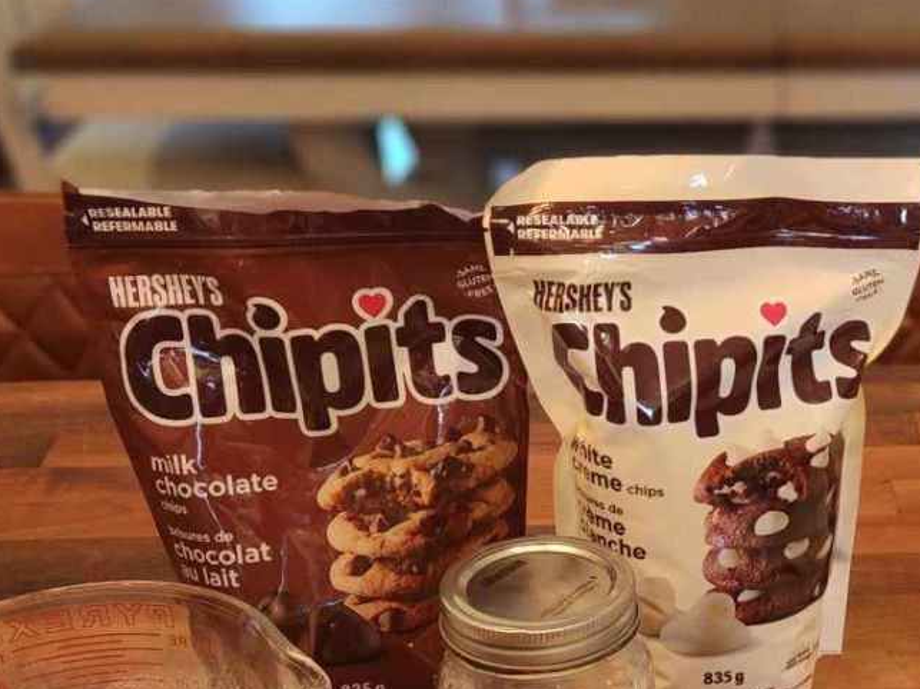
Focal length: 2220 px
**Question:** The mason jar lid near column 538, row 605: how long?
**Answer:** 6.9cm

